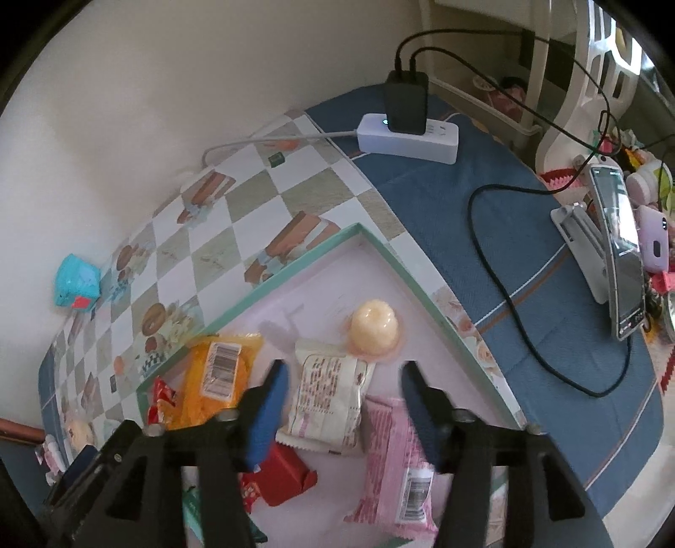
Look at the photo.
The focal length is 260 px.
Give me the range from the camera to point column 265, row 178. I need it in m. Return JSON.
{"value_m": 0.295}
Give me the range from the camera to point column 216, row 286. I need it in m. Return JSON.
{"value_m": 0.254}
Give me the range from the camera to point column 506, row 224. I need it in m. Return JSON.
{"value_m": 0.211}
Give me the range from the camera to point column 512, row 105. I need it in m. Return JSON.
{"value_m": 0.299}
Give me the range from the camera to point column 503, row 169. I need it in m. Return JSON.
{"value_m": 0.231}
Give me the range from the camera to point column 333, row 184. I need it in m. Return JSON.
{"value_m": 0.263}
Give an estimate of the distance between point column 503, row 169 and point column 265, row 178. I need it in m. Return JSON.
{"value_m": 0.291}
